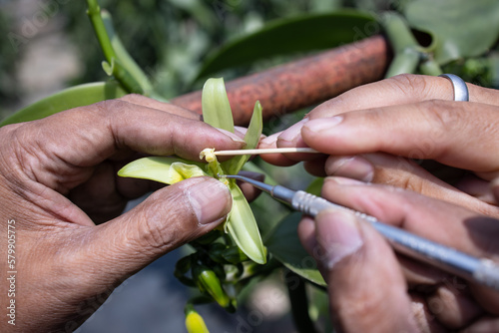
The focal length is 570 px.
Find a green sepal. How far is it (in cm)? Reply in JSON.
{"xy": [162, 169], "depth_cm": 23.6}
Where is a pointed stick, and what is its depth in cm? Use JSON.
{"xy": [265, 151], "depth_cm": 22.4}
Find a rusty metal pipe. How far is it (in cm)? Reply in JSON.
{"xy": [302, 80], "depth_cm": 28.4}
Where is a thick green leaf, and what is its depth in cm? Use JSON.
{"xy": [293, 39], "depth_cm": 34.5}
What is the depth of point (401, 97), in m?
0.23
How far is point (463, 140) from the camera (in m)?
0.20
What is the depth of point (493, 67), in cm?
34.6
